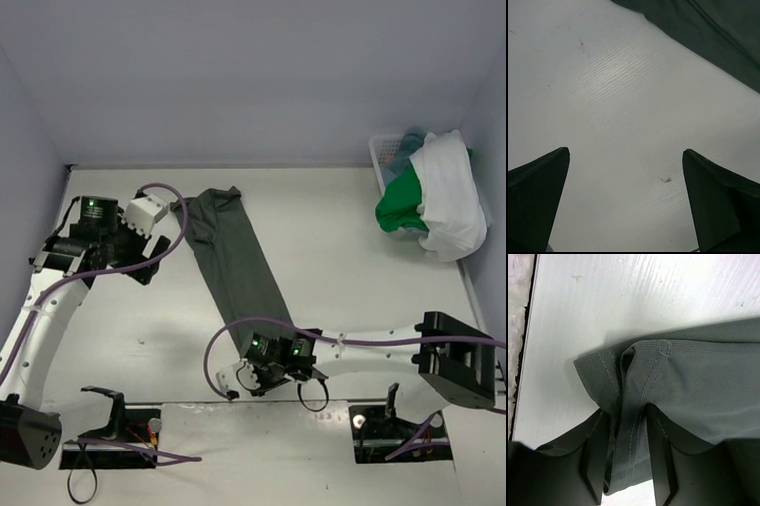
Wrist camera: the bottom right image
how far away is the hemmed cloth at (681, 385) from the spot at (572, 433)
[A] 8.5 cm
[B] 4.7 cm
[A]
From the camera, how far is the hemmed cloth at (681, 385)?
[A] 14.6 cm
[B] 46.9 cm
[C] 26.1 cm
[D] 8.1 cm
[A]
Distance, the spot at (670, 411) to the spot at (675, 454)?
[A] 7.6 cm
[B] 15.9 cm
[A]
